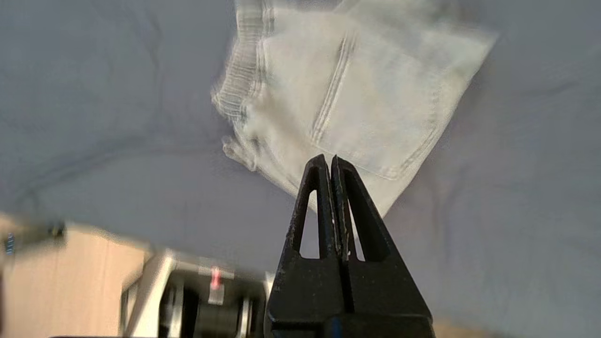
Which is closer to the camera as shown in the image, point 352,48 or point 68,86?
point 352,48

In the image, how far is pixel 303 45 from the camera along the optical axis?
0.369 metres

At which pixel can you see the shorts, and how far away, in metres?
(347, 99), 0.364 metres

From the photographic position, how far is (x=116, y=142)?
474 millimetres

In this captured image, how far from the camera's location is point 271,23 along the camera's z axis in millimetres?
380

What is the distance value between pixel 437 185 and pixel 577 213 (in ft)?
0.542

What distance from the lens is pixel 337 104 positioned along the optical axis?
36.8 cm

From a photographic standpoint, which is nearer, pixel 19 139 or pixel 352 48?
pixel 352 48

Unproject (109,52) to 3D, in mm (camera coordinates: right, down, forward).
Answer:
(-302, -185, 470)

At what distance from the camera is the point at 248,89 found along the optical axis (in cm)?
39.5

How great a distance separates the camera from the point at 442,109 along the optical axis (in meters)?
0.337

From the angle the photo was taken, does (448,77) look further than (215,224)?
No

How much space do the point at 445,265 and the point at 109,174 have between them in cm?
51.6

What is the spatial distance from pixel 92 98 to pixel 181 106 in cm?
14.8

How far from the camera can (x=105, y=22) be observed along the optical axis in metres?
0.469

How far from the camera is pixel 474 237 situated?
1.283 feet

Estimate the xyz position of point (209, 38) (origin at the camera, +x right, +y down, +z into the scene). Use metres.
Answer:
(-0.138, -0.197, 0.450)

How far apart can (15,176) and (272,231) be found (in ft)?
1.424
